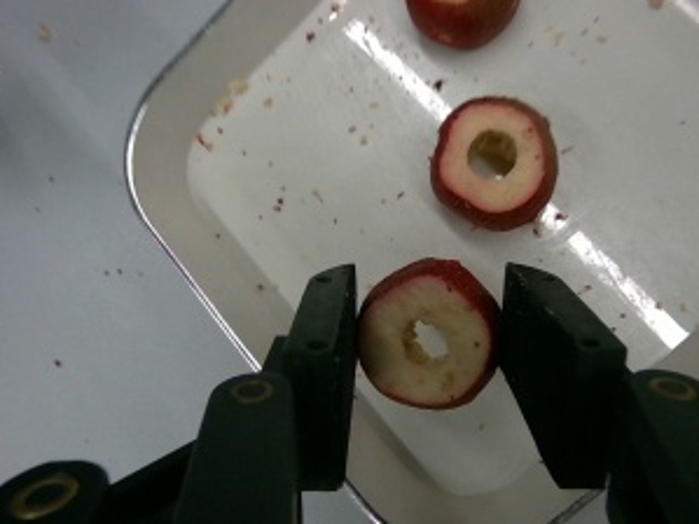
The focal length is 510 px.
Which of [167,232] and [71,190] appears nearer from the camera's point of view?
[167,232]

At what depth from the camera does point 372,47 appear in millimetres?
144

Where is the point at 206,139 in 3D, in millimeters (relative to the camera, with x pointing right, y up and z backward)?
(-43, 37, -157)

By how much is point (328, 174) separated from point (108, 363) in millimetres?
91

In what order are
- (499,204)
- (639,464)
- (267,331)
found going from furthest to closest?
(267,331) → (499,204) → (639,464)

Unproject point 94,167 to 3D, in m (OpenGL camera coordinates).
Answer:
(-0.083, 0.031, -0.172)

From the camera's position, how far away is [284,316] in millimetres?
144

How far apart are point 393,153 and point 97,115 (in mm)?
103

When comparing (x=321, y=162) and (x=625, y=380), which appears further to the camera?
(x=321, y=162)

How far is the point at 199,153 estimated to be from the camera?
0.515 ft

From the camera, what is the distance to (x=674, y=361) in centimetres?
11.0

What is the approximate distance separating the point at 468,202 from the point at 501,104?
2.3 centimetres

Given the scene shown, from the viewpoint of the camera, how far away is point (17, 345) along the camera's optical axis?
0.17 metres

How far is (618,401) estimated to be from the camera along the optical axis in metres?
0.07

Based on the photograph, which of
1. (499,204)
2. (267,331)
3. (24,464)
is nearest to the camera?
(499,204)

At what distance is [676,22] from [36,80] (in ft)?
0.65

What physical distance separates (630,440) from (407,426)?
0.247ft

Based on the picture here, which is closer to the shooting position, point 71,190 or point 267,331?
point 267,331

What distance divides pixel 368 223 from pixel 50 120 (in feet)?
0.39

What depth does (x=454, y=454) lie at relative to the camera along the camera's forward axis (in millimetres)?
126

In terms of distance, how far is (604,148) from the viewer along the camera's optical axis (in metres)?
0.12

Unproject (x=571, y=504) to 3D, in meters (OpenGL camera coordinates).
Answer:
(0.047, -0.051, -0.103)

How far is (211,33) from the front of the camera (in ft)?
0.47
